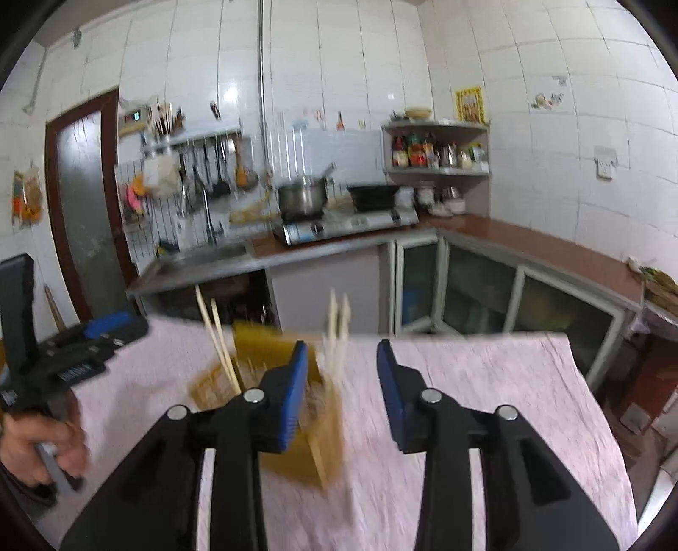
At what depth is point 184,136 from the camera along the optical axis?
106.9 cm

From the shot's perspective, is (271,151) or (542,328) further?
(271,151)

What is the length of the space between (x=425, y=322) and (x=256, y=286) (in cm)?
103.4

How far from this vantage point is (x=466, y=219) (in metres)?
1.525

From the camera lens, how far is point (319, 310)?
1264 millimetres

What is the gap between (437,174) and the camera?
5.760ft

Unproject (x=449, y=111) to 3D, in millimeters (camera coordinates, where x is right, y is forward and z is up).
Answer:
(845, 1579, 1290)

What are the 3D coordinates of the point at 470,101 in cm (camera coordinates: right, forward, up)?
(93.4, 137.2, 126.1)

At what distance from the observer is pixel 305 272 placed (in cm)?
115.6

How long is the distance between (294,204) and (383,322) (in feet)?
2.655

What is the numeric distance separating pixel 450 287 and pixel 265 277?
1.010m

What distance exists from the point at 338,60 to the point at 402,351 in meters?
1.818

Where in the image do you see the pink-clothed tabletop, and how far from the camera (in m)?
(487,382), 0.360 m

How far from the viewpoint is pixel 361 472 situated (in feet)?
0.843

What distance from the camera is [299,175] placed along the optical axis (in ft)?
4.939

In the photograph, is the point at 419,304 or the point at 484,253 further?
the point at 419,304

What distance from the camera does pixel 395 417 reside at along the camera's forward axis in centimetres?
7.7

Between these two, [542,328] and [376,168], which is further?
[376,168]

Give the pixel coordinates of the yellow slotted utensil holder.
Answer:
[305,449]
